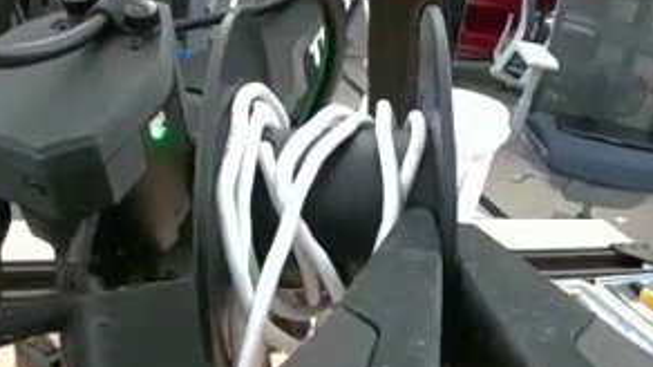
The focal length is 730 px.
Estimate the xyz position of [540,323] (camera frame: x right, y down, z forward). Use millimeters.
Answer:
(21, 14, 71)

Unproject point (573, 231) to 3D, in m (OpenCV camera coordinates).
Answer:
(0.316, 0.060, 0.912)

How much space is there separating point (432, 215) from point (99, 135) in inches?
5.40

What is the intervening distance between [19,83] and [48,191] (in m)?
0.035

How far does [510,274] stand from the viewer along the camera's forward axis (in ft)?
0.271

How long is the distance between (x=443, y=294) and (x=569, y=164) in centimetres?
218.2

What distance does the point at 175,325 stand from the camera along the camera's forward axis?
22.3 cm

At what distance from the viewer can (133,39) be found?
23.5cm

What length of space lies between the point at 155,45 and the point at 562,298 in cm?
18.5

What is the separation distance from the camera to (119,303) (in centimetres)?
23.2

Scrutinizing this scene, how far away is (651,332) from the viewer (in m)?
0.699

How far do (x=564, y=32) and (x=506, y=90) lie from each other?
1336mm

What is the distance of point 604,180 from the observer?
6.986 ft

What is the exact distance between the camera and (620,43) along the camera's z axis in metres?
2.542

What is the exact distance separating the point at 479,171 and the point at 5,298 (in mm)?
1491

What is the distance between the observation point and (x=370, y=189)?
122 millimetres

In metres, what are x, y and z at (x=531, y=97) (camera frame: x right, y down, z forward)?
(0.664, -0.280, 2.291)

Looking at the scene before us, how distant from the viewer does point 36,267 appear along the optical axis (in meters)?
0.655
